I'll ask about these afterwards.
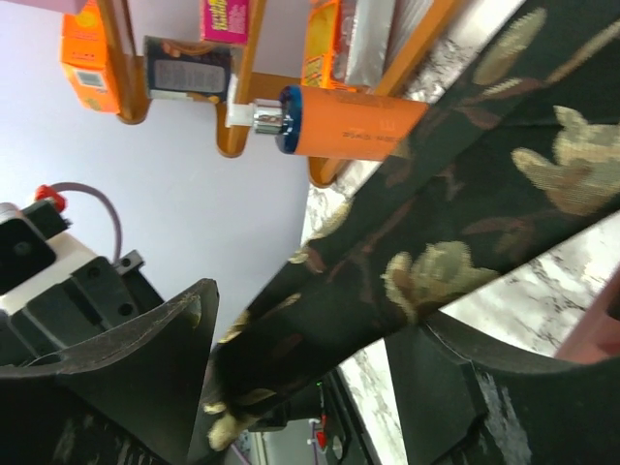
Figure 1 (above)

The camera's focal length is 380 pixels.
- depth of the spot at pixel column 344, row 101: 0.304m
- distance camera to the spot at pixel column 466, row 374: 0.065m
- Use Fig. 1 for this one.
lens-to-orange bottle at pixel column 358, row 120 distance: 0.306m
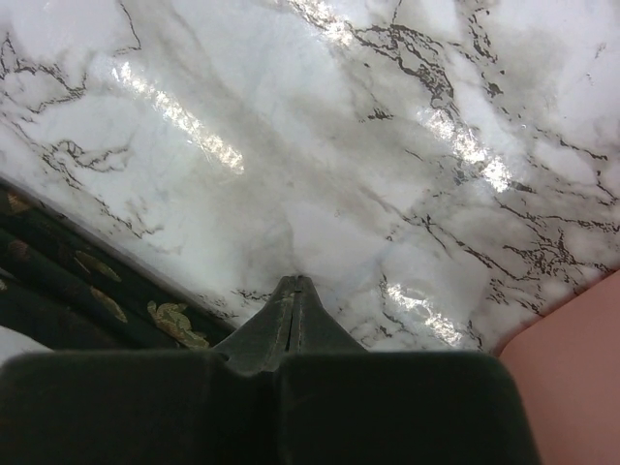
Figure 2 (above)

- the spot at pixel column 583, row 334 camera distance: 0.123m
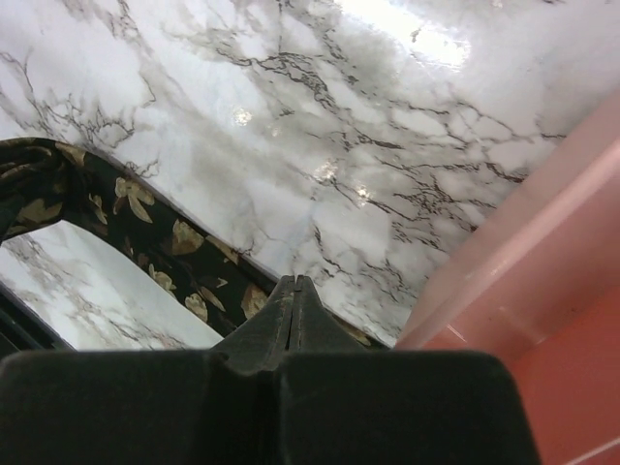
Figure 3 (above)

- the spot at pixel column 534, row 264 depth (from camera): 0.157m
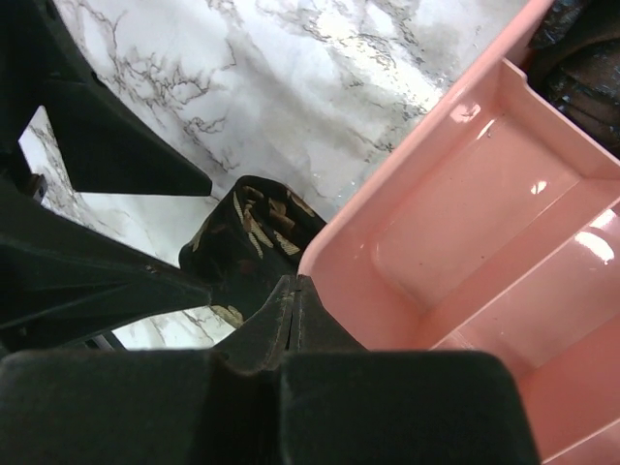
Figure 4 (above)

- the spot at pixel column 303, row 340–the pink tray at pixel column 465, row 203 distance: 0.147m
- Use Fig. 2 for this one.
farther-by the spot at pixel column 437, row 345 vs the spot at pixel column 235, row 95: 0.027m
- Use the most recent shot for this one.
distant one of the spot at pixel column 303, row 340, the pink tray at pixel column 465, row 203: the pink tray at pixel column 465, row 203
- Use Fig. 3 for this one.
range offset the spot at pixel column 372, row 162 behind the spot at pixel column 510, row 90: 0.031m
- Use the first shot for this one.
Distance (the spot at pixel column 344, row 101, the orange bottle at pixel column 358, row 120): 0.019m
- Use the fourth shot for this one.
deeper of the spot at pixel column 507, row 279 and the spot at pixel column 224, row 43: the spot at pixel column 224, row 43
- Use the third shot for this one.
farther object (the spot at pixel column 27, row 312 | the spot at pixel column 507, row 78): the spot at pixel column 27, row 312
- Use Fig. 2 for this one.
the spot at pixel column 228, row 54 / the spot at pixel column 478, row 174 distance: 0.093m
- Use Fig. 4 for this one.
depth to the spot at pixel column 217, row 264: 0.208m
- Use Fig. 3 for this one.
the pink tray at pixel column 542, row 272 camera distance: 0.157m
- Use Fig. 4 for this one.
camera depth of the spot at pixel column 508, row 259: 0.187m
